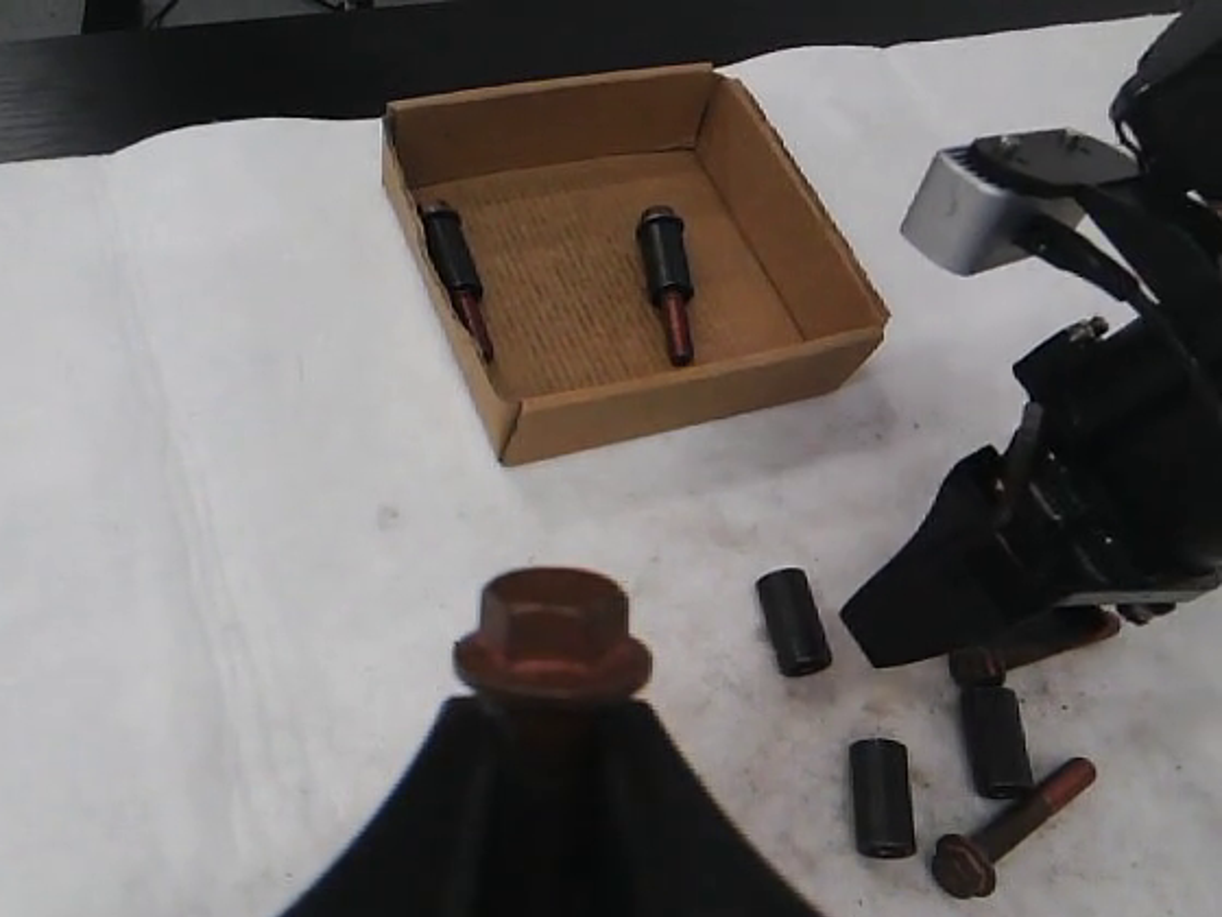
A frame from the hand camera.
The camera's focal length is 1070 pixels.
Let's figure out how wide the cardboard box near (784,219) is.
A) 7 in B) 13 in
A
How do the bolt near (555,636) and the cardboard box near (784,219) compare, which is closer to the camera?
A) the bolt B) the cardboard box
A
